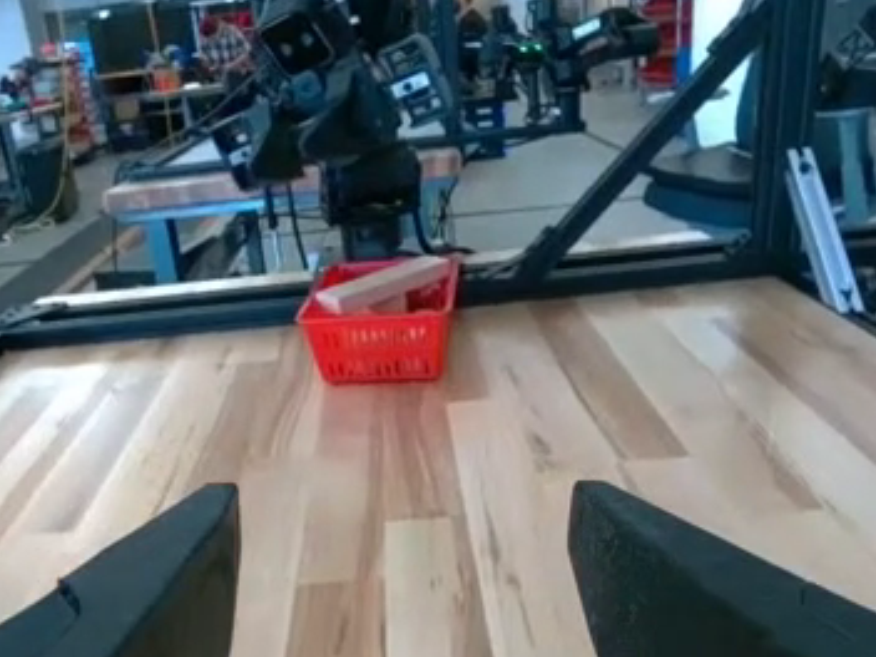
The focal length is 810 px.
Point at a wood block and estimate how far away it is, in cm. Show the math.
Pixel: (364, 292)
Opposite edges: (324, 306), (449, 263)
Span in pixels = √((449 - 324)² + (306 - 263)²) = 132 px
Actual span ≈ 11.3 cm
Distance from the camera = focal length · actual span / span in pixels = 810 · 11.3 / 132 = 69.3 cm
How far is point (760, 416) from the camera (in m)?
0.499
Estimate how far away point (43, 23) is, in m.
4.000
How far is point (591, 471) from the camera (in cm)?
46.3
